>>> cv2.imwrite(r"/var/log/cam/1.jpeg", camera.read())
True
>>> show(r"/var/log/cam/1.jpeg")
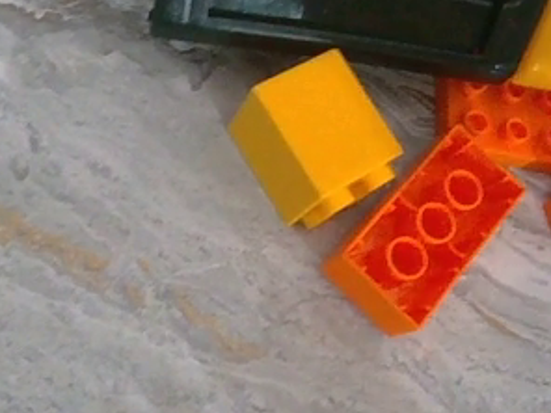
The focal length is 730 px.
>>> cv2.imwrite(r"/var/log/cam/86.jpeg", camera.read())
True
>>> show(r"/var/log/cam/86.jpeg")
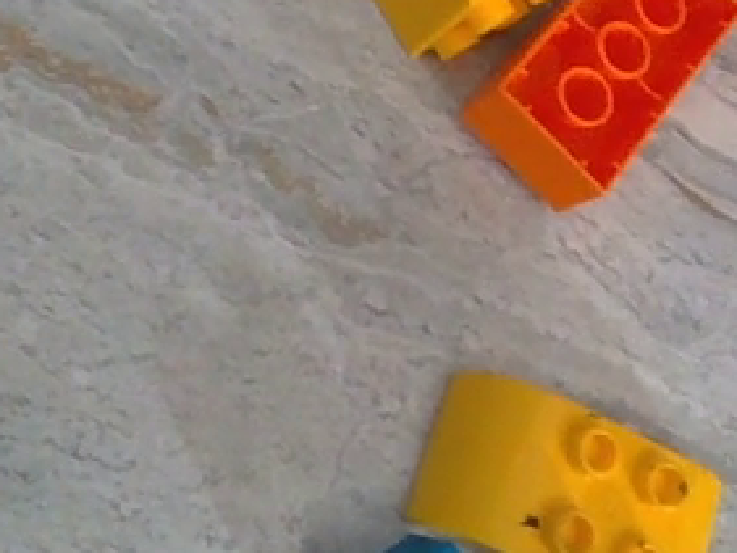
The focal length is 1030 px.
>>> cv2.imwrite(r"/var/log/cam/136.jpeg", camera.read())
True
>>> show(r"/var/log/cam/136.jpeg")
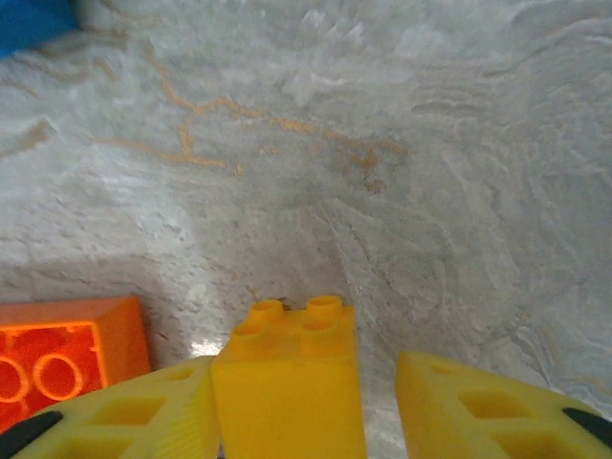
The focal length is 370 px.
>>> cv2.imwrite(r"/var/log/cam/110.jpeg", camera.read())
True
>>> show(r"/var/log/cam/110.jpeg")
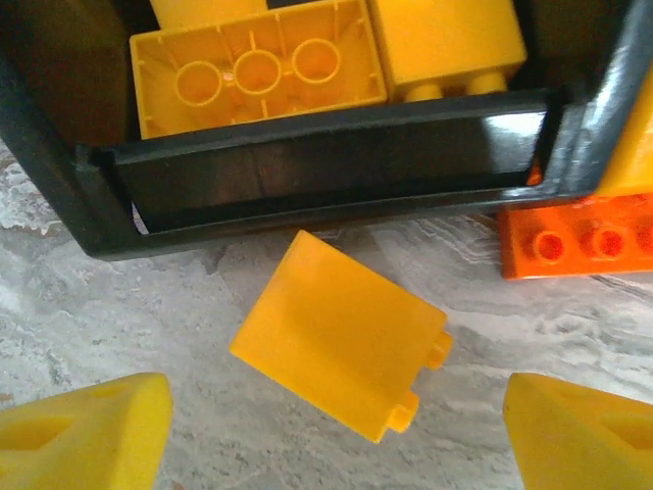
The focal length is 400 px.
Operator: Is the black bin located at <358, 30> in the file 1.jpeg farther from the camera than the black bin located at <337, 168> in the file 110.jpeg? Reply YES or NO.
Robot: YES
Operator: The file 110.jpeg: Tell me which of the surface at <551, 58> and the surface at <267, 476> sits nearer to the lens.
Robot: surface at <551, 58>
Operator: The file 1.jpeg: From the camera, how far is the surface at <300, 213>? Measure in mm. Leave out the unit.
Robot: 224
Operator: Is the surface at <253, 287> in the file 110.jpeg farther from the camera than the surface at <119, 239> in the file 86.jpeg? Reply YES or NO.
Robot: NO
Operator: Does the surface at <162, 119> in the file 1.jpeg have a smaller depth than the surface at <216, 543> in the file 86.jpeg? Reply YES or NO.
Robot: NO
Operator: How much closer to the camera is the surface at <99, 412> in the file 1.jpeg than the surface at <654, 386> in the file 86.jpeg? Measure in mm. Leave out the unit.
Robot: 35
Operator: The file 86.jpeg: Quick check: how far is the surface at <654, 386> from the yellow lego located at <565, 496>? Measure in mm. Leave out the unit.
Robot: 46
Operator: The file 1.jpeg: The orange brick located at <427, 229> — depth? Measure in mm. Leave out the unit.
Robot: 234
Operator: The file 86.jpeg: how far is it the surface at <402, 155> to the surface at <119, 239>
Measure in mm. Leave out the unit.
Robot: 64
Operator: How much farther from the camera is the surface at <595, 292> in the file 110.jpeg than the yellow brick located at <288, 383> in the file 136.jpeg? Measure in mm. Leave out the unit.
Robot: 40
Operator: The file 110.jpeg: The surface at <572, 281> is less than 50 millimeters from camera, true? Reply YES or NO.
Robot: NO
